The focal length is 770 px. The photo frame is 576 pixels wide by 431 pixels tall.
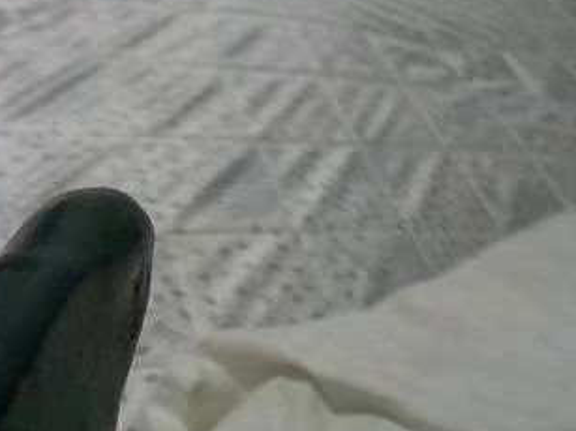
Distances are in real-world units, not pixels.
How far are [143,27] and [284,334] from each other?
1.312 feet

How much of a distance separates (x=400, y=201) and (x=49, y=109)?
11.23 inches

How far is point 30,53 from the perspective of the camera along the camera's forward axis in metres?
0.626

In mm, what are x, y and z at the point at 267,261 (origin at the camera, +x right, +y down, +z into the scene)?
(-13, 32, 544)

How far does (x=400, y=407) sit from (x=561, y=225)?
0.641 feet

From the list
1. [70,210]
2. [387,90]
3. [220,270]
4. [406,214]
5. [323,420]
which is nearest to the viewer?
[70,210]

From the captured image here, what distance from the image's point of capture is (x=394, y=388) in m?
0.352

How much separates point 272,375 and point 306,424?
1.38 inches

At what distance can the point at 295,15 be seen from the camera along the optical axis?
80.0 centimetres

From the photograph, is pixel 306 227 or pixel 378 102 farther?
pixel 378 102

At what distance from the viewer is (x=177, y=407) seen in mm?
409

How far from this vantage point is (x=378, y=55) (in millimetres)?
797

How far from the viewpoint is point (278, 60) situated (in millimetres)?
731

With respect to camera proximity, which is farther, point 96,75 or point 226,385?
point 96,75

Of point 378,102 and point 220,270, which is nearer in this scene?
point 220,270

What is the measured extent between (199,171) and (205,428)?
240 millimetres

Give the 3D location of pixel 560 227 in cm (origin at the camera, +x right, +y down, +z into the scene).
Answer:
(17.3, 0.8, 47.6)

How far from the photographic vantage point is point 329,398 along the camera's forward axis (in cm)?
36.4

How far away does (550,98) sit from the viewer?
85.4 centimetres

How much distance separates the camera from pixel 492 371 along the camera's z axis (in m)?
0.356

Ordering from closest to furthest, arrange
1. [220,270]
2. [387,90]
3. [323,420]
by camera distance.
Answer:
[323,420] → [220,270] → [387,90]

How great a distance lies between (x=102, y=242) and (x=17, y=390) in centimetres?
2.6

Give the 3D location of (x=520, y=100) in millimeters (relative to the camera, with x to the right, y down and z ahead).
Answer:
(258, -127, 828)
